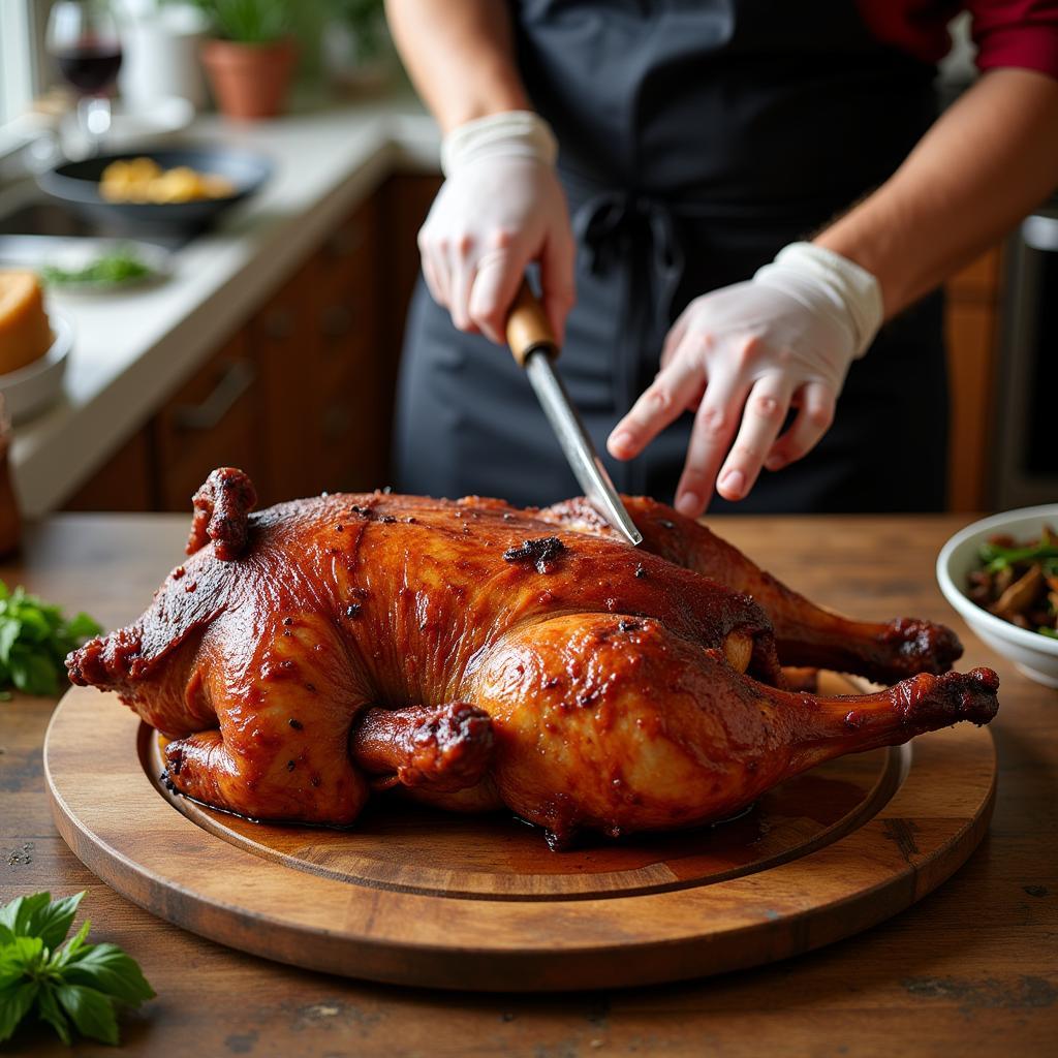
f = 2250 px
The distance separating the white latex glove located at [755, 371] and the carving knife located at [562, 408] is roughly 15 cm.
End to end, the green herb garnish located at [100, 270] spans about 11 cm.
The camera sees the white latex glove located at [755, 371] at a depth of 158 cm.
